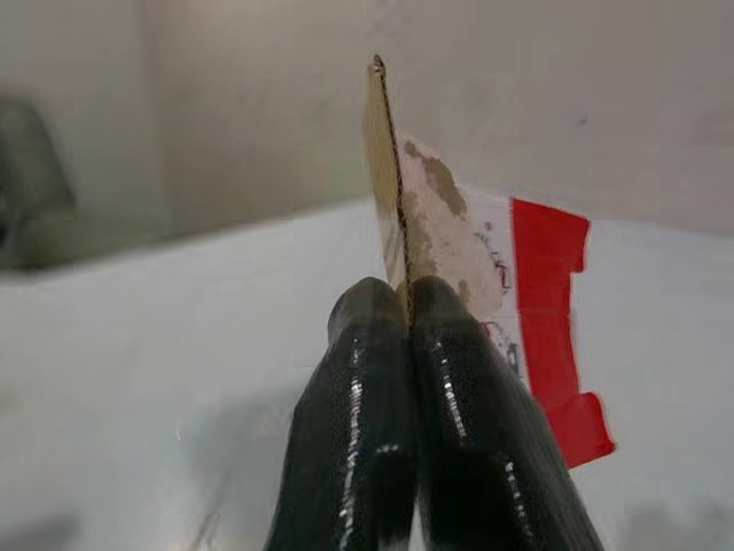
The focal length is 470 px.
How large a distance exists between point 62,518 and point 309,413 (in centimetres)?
21.9

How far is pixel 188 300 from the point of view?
0.42 m

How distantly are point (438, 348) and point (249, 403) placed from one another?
24.2 cm

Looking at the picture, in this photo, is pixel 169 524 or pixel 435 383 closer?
pixel 435 383

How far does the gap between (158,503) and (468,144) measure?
0.76m

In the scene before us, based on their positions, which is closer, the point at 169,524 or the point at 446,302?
the point at 446,302

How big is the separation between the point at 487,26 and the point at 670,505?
777 mm

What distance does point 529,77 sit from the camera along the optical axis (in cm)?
78.4

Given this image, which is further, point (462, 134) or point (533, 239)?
point (462, 134)

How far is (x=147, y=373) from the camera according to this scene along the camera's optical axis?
1.033 ft

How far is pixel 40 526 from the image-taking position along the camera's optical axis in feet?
0.69

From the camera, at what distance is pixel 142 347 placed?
0.35 m

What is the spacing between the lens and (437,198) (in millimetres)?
131

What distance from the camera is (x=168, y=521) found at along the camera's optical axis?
8.26 inches

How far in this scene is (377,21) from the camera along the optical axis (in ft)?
2.92

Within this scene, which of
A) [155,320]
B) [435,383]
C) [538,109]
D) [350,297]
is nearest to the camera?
[435,383]

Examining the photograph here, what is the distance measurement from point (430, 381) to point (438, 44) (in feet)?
2.88

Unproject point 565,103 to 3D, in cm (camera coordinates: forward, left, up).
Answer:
(78.2, -33.5, 27.5)

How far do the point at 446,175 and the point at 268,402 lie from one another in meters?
0.20

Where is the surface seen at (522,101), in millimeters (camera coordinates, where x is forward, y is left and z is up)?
(792, -265, 283)

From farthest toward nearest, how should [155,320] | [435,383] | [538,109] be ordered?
[538,109] → [155,320] → [435,383]

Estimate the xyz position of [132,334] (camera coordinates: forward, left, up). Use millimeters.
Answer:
(363, 183, -52)

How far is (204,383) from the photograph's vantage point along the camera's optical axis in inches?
11.93
